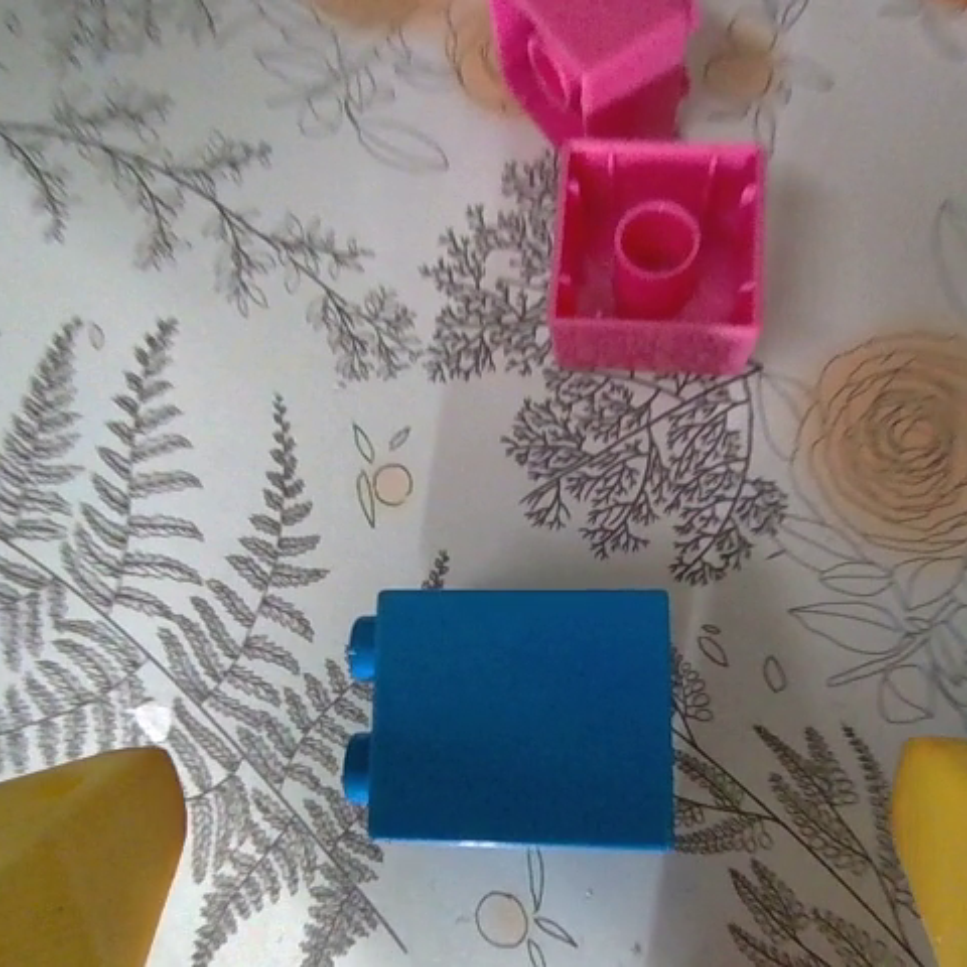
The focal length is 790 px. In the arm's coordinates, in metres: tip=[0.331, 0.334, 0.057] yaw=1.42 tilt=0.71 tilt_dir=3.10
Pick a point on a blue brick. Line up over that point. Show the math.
Blue brick: at (518, 734)
Where the gripper would land: (540, 779)
Offset right in the image ≈ -0.003 m
Offset up in the image ≈ 0.005 m
Image right, in the arm's axes = (cos(yaw), sin(yaw)) = (cos(1.42), sin(1.42)) = (0.150, 0.989)
Image up, in the arm's axes = (-sin(yaw), cos(yaw)) = (-0.989, 0.150)
Move = offset right × image right + offset up × image up = -0.003 × (0.150, 0.989) + 0.005 × (-0.989, 0.150) = (-0.005, -0.002) m
Target = tip + move = (0.331, 0.334) + (-0.005, -0.002) = (0.326, 0.332) m
Length of the move = √((-0.005)² + (-0.002)²) = 0.005 m
Lined up to begin with (within 0.02 m)? 0.005 < 0.02, so yes
